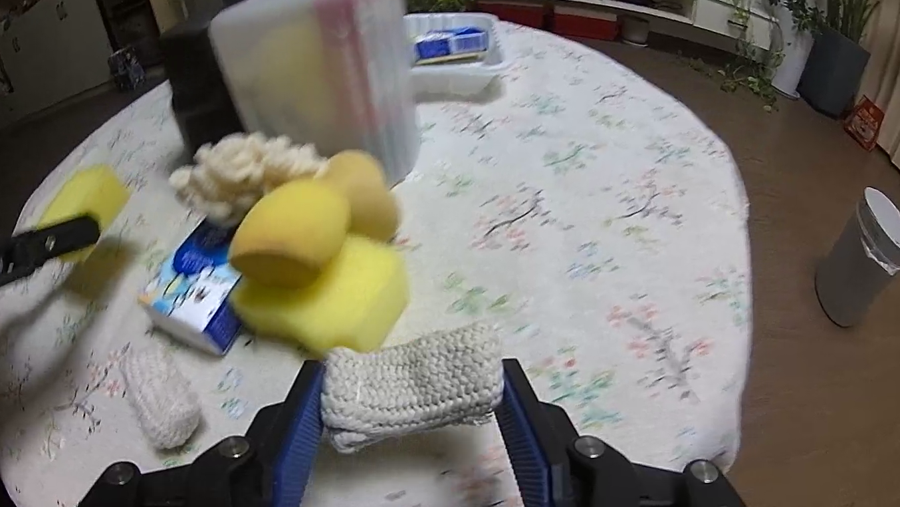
**Question:** For the yellow egg-shaped sponge at (295, 229) to end up at the white knitted cloth at (447, 376), does it shift right or left?
**Answer:** right

**Question:** With the yellow egg-shaped sponge at (295, 229) as the fixed target, is the white knitted cloth at (447, 376) moved down or up in the image?
**Answer:** up

**Question:** The yellow egg-shaped sponge at (295, 229) doesn't move. Which way, right or left, does the white tray at (439, 80) need to travel in the image to reach it?
**Answer:** left

**Question:** When the white tray at (439, 80) is moved to the white knitted cloth at (447, 376), is the motion up or down in the image?
**Answer:** down

**Question:** To reach where the white tray at (439, 80) sits, must the yellow egg-shaped sponge at (295, 229) move closer to the camera or farther from the camera?
**Answer:** farther

**Question:** How do I get the white knitted cloth at (447, 376) to the location of the yellow rectangular sponge at (354, 302)? Answer in camera directions: left/right, up/down, forward/back. I need it in centimetres. Count right and down and forward as positive.
**Answer:** -3.2, -1.4, 5.9

